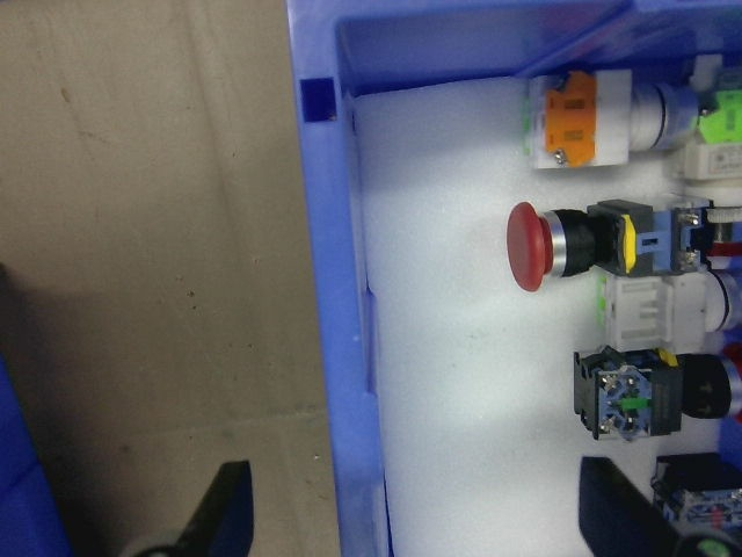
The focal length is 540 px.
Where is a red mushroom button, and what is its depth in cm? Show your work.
Location: (528, 243)
Edge pixels: (523, 202), (534, 292)
Size in pixels = √((534 − 523)² + (292 − 202)²) = 91 px
True size ≈ 3.9 cm
Distance = focal length × true size ÷ size in pixels = 540 × 3.9 ÷ 91 = 23.1 cm
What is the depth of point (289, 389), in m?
0.294
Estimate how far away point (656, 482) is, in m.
0.274
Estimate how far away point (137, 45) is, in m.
0.257
